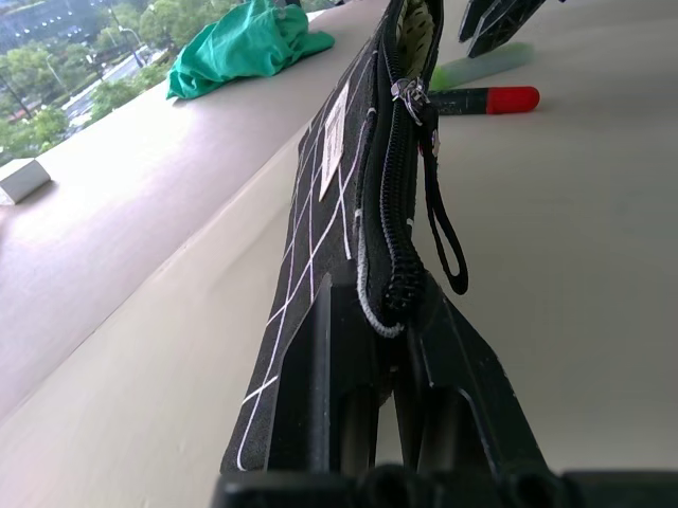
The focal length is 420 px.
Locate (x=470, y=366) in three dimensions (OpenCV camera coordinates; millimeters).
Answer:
(21, 17, 64)

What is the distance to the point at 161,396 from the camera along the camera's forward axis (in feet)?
0.559

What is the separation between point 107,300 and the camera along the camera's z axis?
0.230 m

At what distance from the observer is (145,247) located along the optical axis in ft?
0.856

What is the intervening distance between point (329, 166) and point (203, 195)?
16.7cm

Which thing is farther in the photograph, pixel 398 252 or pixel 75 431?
pixel 75 431

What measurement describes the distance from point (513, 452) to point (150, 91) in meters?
0.638

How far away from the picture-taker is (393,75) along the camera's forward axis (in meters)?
0.119

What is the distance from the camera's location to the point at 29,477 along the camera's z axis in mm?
157

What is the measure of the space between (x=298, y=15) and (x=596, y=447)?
0.514 metres

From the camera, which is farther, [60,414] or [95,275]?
[95,275]

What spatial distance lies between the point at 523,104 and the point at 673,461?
213 mm

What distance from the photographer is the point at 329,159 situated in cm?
15.3

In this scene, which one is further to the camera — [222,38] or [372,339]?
[222,38]

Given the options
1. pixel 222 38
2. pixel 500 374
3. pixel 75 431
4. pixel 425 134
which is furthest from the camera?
pixel 222 38

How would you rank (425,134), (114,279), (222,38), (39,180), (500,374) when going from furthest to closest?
1. (222,38)
2. (39,180)
3. (114,279)
4. (425,134)
5. (500,374)

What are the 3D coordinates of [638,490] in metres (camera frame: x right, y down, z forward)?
(0.035, 0.027, 0.048)

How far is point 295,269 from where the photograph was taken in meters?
0.155

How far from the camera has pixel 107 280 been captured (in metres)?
0.244

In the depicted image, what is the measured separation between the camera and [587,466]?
0.113 meters

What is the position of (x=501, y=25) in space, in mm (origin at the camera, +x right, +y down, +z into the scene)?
(115, -162, 287)

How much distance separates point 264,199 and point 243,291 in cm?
8.0

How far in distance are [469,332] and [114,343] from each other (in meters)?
0.188
